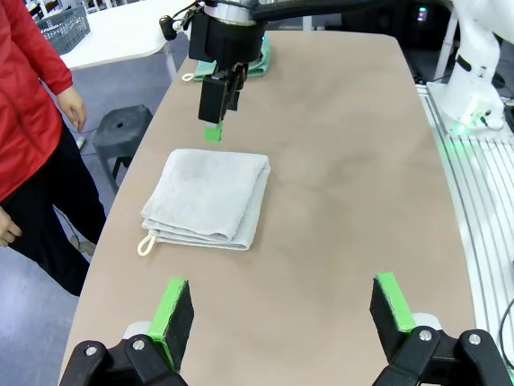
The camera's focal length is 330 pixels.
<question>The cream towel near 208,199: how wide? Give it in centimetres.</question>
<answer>Roughly 19.1 centimetres.</answer>
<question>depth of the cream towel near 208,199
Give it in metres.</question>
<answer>The camera is 0.532 metres from the cream towel near 208,199.</answer>
